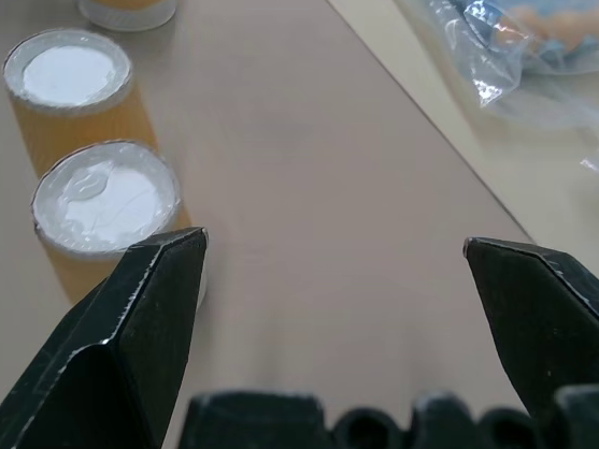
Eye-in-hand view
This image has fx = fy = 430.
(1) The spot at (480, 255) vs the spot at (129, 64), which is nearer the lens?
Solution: the spot at (480, 255)
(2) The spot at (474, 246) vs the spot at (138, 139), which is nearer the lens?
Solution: the spot at (474, 246)
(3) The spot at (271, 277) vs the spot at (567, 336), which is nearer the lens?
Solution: the spot at (567, 336)
